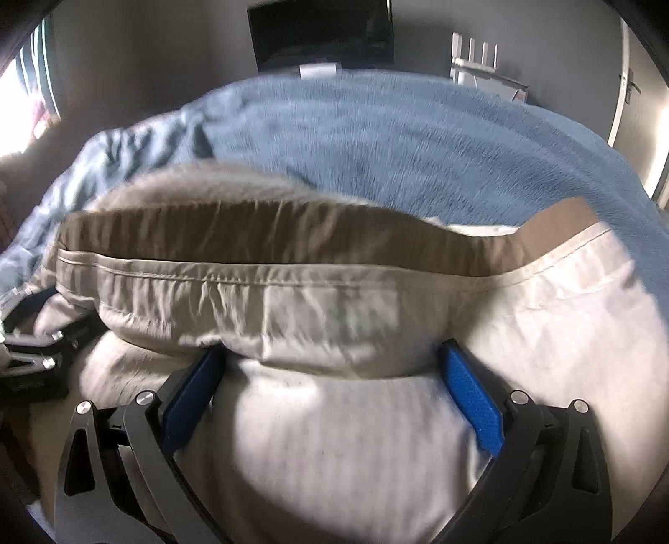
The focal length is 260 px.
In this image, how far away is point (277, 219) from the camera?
0.095 meters

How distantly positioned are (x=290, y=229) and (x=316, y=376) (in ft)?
0.194

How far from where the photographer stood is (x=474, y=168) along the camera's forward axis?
0.660 ft

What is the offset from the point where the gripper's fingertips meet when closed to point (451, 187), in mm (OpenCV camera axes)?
(100, -111, 69)

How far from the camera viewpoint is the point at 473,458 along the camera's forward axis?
0.066m

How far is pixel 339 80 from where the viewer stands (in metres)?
0.311

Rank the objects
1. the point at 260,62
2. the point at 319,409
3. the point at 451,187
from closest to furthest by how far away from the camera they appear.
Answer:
1. the point at 319,409
2. the point at 451,187
3. the point at 260,62

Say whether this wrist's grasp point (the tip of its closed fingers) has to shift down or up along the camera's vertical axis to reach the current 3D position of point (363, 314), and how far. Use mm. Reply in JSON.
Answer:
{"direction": "up", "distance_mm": 21}

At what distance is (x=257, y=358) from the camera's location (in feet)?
0.318

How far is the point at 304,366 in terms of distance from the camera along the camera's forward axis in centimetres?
9.6

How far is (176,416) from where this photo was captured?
61 millimetres

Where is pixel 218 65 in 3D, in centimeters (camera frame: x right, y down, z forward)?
(-71.9, -128.5, 108.4)

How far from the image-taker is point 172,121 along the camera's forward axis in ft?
1.271

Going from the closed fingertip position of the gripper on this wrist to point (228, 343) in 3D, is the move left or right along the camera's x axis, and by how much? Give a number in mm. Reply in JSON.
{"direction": "left", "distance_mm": 44}

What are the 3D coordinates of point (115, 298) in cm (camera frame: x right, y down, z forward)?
(-10.4, 1.2, 8.8)

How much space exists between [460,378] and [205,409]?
0.339 ft

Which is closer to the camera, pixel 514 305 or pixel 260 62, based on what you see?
pixel 514 305

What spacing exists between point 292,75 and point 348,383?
17.84 inches

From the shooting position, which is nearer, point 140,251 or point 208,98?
point 140,251

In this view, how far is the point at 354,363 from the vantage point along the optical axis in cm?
9.4

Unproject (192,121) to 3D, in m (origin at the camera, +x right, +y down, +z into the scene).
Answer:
(-0.258, -0.276, 0.359)

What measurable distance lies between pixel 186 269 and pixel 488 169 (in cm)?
24.7

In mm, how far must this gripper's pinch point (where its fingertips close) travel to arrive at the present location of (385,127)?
242

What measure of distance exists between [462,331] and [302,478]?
93 millimetres

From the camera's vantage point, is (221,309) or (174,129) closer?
(221,309)

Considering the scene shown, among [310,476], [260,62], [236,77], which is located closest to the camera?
[310,476]

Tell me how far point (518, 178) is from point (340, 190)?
0.167m
